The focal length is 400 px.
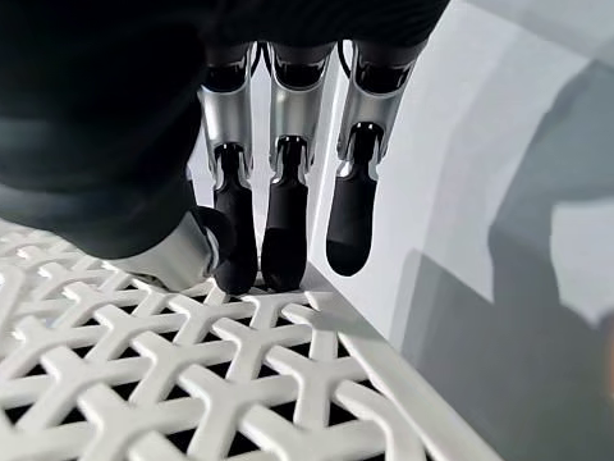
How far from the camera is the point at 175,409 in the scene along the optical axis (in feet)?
0.274

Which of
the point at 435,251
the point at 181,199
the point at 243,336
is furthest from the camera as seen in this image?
the point at 435,251

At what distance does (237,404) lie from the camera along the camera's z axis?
0.282 feet

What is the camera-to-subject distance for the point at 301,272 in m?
0.138

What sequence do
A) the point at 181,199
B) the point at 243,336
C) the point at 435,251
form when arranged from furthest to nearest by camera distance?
the point at 435,251 → the point at 243,336 → the point at 181,199

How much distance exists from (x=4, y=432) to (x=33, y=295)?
5.0cm

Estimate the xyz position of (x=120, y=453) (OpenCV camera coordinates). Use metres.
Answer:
(-0.035, 0.042, 0.073)

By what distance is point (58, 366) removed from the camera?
9.1 centimetres

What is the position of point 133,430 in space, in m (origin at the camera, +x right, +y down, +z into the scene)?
(-0.035, 0.040, 0.077)

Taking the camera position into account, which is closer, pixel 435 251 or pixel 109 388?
pixel 109 388

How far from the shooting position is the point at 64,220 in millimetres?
61

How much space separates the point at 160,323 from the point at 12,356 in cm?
3.6

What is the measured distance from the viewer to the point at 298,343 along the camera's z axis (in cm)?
10.5

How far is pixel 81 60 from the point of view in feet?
0.157

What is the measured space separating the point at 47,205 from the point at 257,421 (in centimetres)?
5.7

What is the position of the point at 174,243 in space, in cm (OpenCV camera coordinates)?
(-2.7, 0.3, 7.9)

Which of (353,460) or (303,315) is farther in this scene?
(303,315)

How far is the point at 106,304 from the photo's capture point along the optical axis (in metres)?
0.112

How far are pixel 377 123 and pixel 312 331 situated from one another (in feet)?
0.250

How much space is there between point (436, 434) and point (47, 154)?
86mm

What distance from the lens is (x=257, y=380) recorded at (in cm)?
9.3

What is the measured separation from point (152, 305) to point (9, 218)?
5.4 centimetres
